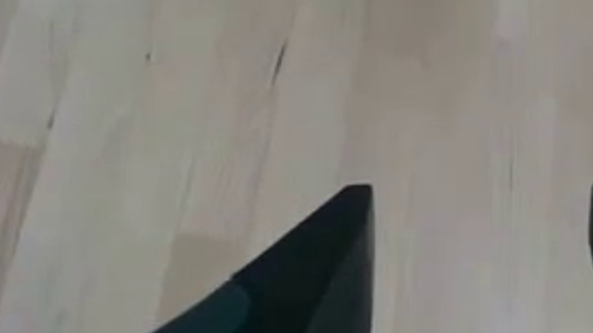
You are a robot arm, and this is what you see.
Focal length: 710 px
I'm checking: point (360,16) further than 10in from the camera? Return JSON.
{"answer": true}
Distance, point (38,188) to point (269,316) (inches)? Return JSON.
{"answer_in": 17.7}
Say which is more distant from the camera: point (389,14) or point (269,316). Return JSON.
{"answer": "point (389,14)"}
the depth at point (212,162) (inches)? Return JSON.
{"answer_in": 18.9}
